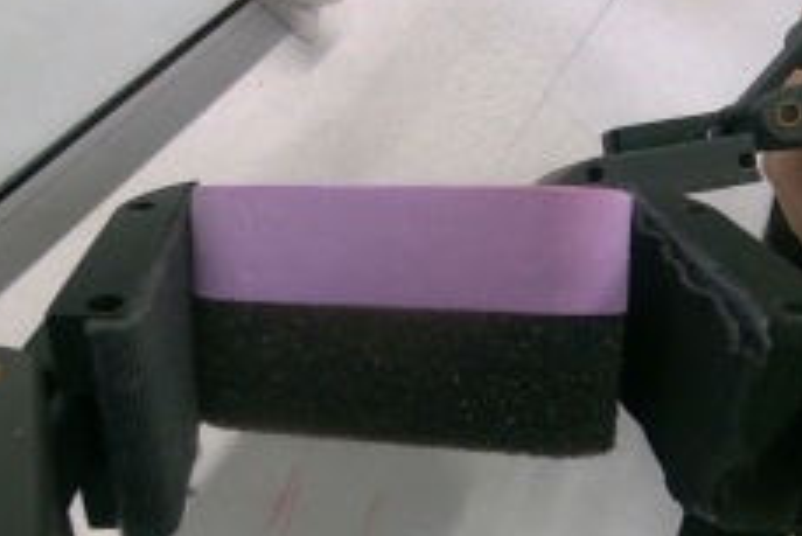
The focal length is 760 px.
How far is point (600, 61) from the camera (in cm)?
31.2
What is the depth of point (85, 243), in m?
0.185
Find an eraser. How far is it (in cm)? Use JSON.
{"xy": [408, 324], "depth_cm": 9.6}
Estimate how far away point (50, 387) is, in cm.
8.3
